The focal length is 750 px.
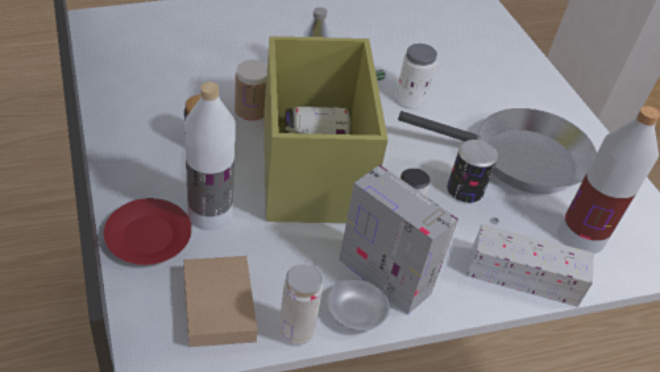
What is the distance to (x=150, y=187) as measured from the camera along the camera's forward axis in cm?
147.9

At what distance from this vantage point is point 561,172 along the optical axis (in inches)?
64.43

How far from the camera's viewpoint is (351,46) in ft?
5.011

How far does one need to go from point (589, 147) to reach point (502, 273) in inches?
16.52

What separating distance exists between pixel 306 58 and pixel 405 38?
0.468m

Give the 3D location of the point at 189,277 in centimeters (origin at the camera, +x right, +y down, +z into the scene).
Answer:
(-24.6, 16.0, 129.1)

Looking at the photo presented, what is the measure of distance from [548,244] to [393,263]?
29.8cm

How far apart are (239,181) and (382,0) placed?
78.1 cm

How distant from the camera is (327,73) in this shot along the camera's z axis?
5.148 feet

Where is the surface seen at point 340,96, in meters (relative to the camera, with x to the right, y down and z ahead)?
(0.021, -0.189, 1.617)

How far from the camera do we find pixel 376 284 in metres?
1.360

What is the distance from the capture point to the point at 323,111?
1.562 metres

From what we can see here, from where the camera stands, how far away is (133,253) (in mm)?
1348

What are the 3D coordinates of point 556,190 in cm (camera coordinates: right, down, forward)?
(44.7, 1.0, 157.3)

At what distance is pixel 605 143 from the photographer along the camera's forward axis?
135.2 centimetres

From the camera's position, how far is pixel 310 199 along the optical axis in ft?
4.647
